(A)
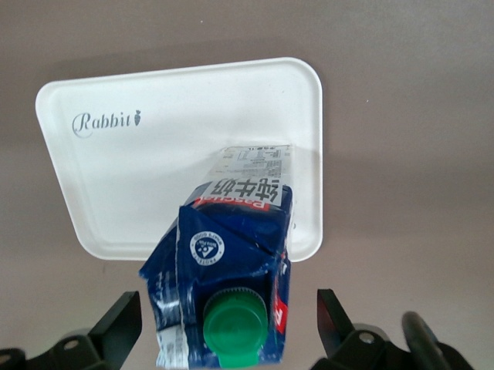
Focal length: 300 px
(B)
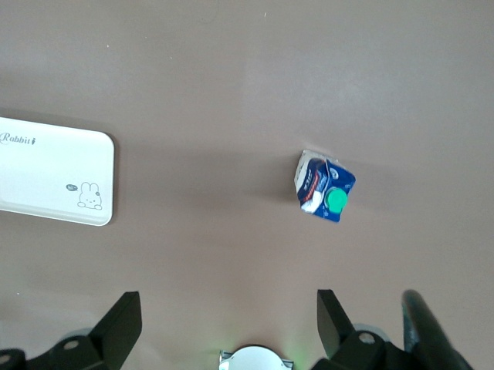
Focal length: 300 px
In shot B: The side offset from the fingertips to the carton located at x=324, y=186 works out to 12.4 cm to the right.
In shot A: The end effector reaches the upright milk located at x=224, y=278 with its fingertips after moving 0.1 cm to the left, 2.0 cm up and 2.4 cm back.
